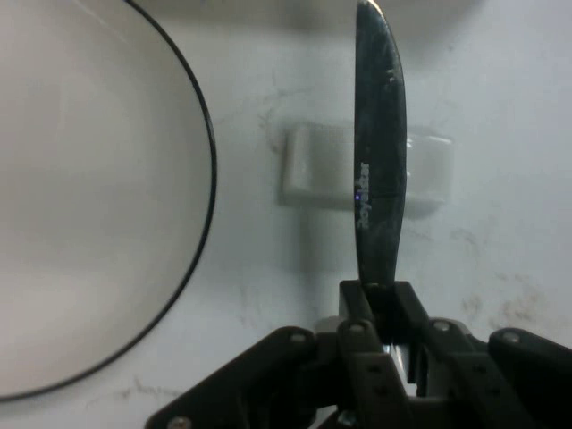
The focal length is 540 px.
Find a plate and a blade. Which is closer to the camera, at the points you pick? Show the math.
Plate: pixel (108, 164), depth ≈ 23.8 cm
Blade: pixel (380, 138), depth ≈ 17.5 cm
Depths: 17.5 < 23.8
Closer: blade
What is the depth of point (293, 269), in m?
0.241
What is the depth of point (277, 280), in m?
0.240
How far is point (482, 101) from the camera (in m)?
0.253
